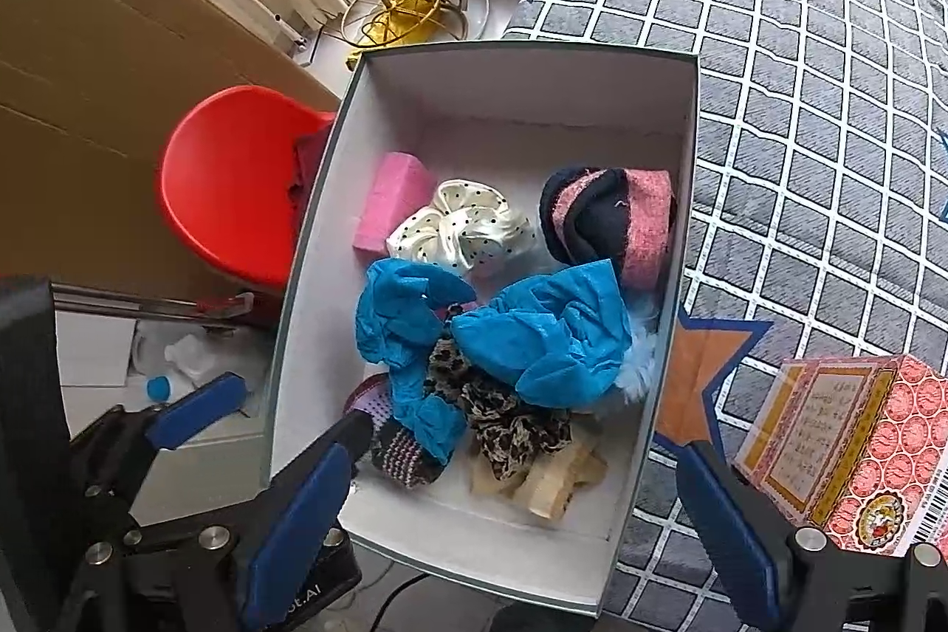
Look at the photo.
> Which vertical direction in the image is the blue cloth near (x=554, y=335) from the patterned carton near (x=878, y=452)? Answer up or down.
Up.
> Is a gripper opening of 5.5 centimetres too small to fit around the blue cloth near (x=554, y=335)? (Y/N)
Y.
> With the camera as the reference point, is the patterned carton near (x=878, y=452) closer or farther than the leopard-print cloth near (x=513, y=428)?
Closer.
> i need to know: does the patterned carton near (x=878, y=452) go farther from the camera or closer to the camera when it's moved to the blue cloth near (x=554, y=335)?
Farther.
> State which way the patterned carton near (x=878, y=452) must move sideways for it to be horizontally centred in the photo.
Left.
